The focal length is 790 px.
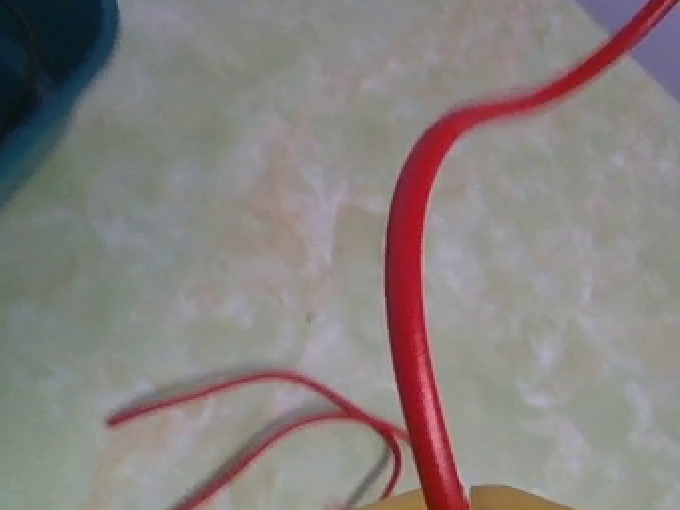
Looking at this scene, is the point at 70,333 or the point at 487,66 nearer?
the point at 70,333

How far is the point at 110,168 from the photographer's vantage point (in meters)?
0.34

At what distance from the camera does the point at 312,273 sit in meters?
0.35

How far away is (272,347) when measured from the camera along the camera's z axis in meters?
0.32

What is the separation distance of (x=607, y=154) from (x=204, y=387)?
0.29 meters

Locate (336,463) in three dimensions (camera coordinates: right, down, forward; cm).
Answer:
(-0.1, 8.1, 31.1)

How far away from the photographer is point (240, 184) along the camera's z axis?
0.36 metres

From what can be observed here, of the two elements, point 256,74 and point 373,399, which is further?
point 256,74

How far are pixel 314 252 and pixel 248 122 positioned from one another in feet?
0.23

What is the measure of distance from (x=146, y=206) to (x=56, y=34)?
0.07 m

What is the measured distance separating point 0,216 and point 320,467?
15.2 centimetres

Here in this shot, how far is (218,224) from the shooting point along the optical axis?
0.34 metres

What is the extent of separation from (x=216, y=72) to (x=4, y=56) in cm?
9.0

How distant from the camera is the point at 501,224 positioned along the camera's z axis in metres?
0.40

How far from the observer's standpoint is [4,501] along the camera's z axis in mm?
267

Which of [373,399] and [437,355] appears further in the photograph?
[437,355]

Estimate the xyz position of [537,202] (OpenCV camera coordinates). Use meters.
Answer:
(0.109, -0.029, 0.422)

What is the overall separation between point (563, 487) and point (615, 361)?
7.9cm

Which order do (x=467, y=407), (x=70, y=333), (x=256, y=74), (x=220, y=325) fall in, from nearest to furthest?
(x=70, y=333)
(x=220, y=325)
(x=467, y=407)
(x=256, y=74)

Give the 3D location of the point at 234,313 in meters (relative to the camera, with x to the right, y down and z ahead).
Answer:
(-0.041, 0.023, 0.326)

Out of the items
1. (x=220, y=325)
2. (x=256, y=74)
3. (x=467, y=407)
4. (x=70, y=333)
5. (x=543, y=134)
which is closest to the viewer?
(x=70, y=333)

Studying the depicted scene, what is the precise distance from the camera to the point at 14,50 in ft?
1.10

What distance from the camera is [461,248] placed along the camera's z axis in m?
0.39
